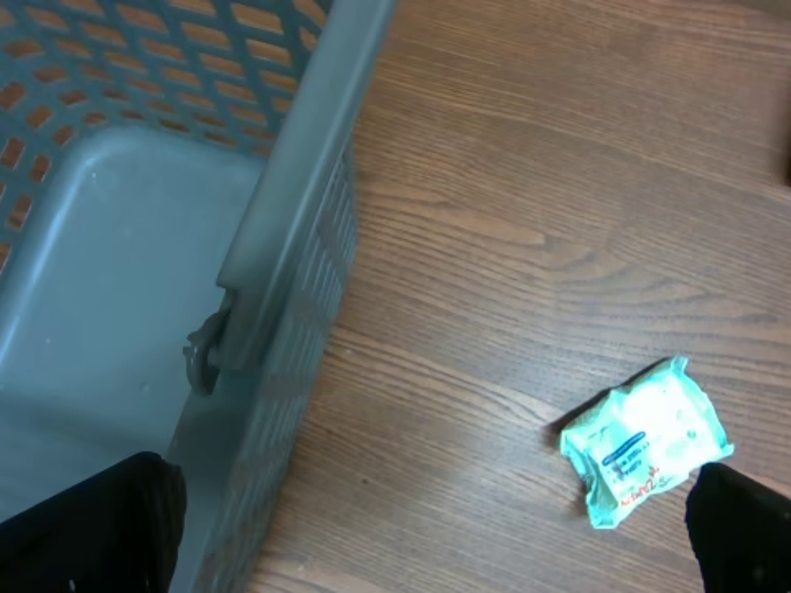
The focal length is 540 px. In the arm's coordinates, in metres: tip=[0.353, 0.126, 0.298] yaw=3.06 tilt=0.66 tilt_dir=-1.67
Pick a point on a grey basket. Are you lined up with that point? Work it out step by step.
Grey basket: at (98, 247)
Spot straight below the gripper: (424, 427)
Offset right in the image ~ -0.241 m
Offset up in the image ~ 0.128 m
Image right, in the arm's axes = (cos(yaw), sin(yaw)) = (cos(3.06), sin(3.06)) = (-0.997, 0.082)
Image up, in the arm's axes = (-sin(yaw), cos(yaw)) = (-0.082, -0.997)
Move = offset right * image right + offset up * image up = -0.241 * (-0.997, 0.082) + 0.128 * (-0.082, -0.997) = (0.230, -0.147) m
Target = tip + move = (0.353, 0.126) + (0.230, -0.147) = (0.583, -0.021) m
Distance to move = sqrt(0.230**2 + (-0.147)**2) = 0.273 m
Lined up (within 0.02 m)? 0.273 >= 0.02, so no
